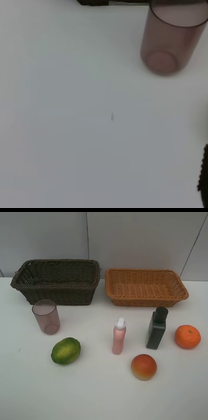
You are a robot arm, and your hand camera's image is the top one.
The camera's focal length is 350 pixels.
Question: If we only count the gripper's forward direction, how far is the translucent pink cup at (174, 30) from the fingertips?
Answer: 25.7 centimetres

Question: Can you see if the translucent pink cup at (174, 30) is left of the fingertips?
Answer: nope

